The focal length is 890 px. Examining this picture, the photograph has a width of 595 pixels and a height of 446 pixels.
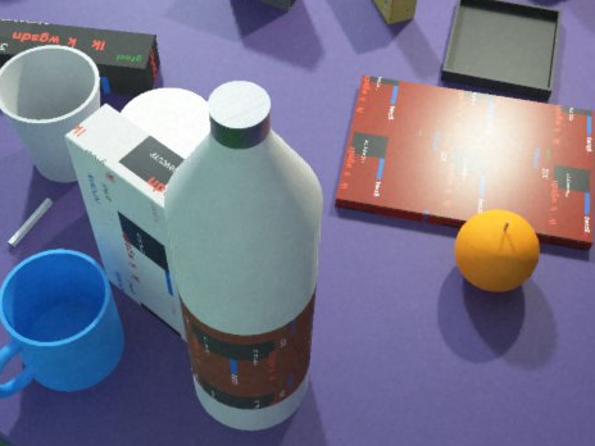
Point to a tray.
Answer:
(503, 46)

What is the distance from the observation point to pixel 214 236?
0.460 meters

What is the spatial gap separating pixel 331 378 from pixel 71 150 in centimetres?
26.2

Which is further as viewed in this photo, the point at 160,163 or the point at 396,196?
the point at 396,196

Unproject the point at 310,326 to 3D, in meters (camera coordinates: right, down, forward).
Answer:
(0.009, 0.068, 0.584)

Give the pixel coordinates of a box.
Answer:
[130,208]

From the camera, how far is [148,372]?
683mm

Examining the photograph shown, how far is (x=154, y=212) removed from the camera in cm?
56.0

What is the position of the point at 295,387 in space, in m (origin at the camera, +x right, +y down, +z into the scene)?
(-0.001, 0.117, 0.630)

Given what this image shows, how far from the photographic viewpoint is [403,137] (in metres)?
0.806

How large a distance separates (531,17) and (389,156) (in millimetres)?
245

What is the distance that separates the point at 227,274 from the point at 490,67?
1.605 ft

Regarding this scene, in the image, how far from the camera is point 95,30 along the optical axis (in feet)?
2.745

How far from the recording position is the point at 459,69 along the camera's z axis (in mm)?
867

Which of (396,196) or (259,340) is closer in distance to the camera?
(259,340)

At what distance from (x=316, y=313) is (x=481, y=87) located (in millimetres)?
295

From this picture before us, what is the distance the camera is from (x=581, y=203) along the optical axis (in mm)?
770

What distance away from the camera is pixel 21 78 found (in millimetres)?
750

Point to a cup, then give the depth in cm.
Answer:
(48, 96), 77.9 cm
